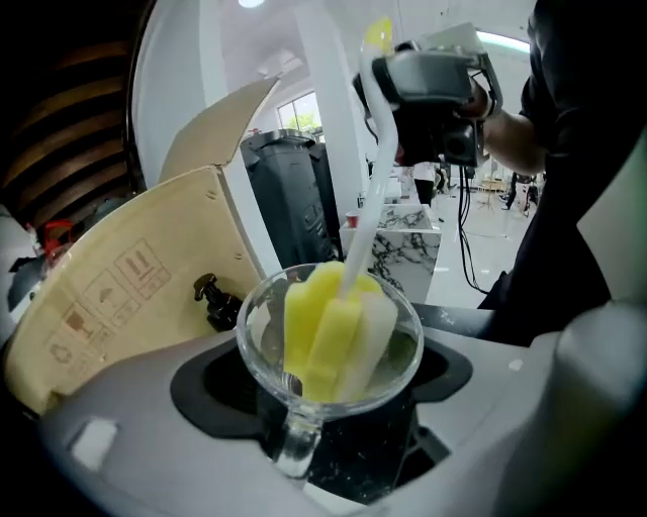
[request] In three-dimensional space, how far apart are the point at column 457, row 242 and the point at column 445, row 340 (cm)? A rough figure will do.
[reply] 248 centimeters
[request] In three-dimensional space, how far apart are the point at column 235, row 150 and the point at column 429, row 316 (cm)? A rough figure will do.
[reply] 43 centimeters
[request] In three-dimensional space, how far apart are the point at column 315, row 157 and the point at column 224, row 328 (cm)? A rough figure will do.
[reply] 130 centimeters
